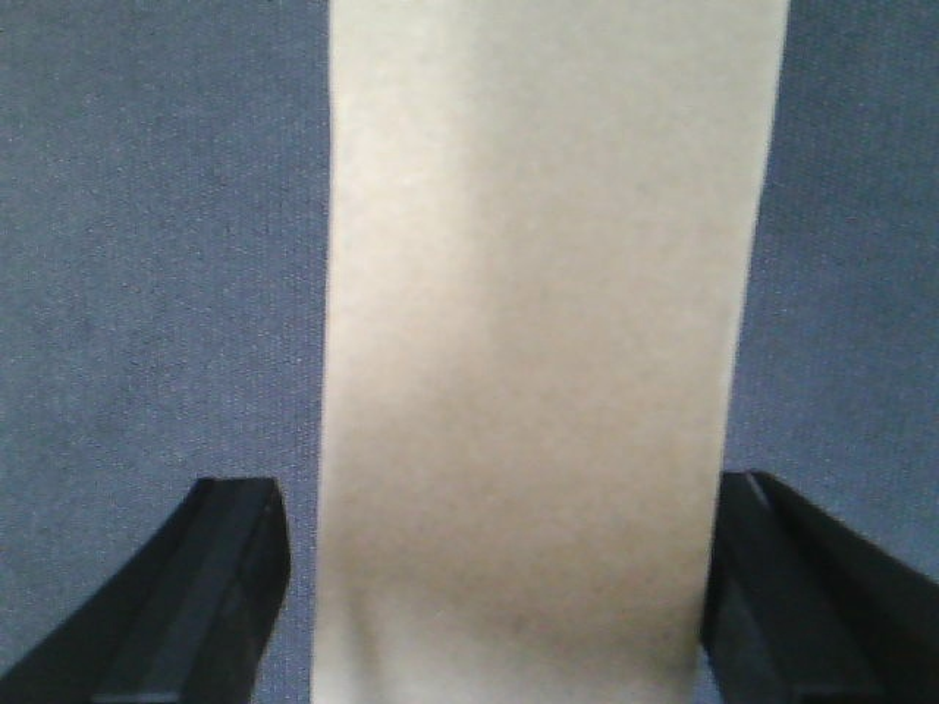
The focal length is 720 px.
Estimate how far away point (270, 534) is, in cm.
9.6
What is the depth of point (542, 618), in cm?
10.5
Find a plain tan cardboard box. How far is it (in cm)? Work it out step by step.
Location: (549, 160)
Endpoints: (329, 346), (730, 356)
Span in the image = √((730 - 329)² + (356 - 346)²) = 401 px
Physical span ≈ 5.4 cm
Distance from the camera = focal length × physical span / span in the image = 720 × 5.4 / 401 = 9.7 cm
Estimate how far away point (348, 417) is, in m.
0.104
